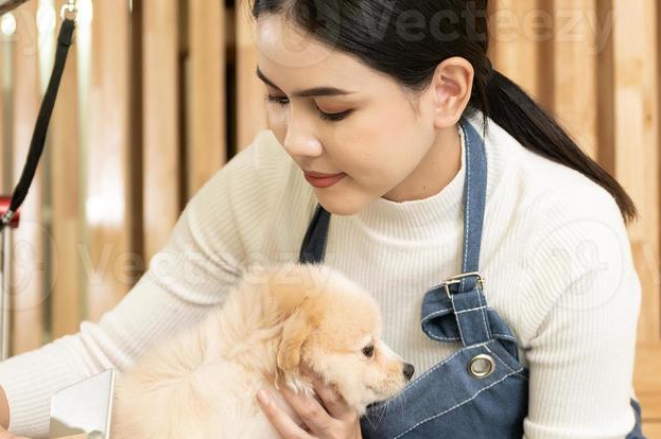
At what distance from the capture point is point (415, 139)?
1394 millimetres

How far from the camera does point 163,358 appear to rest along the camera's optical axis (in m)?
1.34

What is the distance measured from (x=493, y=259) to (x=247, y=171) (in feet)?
1.14

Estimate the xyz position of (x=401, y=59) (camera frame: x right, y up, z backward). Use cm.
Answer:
(7, 16, -136)

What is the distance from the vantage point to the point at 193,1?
9.57 feet

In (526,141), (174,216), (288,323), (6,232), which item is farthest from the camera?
(174,216)

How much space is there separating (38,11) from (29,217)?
524mm

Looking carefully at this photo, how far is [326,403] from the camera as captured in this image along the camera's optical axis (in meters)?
1.26

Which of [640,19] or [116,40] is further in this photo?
[116,40]

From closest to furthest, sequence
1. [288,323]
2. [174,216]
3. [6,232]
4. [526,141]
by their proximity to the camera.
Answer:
[288,323] → [526,141] → [6,232] → [174,216]

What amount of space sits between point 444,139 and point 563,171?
14 cm

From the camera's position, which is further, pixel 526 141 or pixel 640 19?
pixel 640 19

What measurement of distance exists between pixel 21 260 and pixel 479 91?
5.90 feet

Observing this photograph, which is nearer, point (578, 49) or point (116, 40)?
point (578, 49)

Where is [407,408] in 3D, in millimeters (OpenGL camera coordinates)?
(82, -200, -1441)

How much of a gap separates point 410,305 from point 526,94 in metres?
0.30

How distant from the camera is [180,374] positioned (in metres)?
1.31

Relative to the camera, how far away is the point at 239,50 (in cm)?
276

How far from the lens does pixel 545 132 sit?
1.58 metres

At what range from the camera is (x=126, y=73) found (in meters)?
2.98

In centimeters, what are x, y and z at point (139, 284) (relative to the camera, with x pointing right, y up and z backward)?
(-22, -8, -160)

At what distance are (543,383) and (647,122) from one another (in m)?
1.13

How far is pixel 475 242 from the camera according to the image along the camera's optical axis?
1449 millimetres
